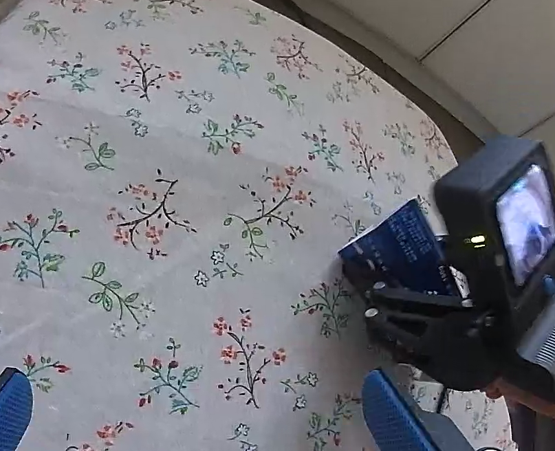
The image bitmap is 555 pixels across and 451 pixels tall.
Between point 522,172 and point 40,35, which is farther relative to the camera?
point 40,35

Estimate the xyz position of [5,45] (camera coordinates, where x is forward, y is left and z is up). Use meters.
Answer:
(0.241, 0.189, 0.137)

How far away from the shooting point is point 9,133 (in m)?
0.218

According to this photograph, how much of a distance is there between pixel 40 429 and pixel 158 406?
66mm

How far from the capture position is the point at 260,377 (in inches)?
9.85

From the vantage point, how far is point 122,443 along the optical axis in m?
0.192

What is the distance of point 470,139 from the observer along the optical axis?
43.95 inches

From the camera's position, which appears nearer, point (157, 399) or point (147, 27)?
point (157, 399)

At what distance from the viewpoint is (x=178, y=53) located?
30.8 centimetres

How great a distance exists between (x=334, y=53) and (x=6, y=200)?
0.339 m

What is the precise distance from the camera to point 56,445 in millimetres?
173

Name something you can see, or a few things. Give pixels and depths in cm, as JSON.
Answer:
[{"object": "cloth", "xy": [131, 153], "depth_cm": 25.5}, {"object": "lit screen", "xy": [527, 222], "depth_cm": 17.1}]

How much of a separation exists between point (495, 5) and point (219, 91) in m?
0.830

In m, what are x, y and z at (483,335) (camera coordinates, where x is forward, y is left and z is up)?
(0.184, -0.102, -0.050)

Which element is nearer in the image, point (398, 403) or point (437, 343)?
point (398, 403)

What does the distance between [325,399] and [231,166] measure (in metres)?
0.171

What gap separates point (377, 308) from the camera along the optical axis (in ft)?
0.911

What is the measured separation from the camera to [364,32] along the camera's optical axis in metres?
0.939
